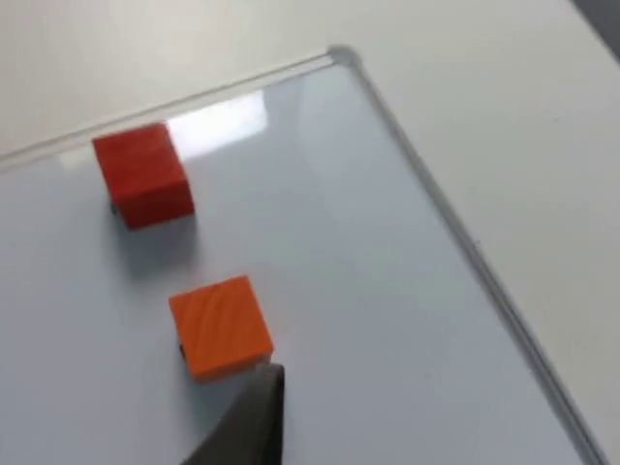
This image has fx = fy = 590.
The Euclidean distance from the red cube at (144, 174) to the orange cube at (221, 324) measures 11.1 cm.
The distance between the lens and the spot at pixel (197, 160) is 44.7 cm.
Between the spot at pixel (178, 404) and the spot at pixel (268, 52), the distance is 29.6 cm.
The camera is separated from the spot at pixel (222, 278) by 41.2 cm.
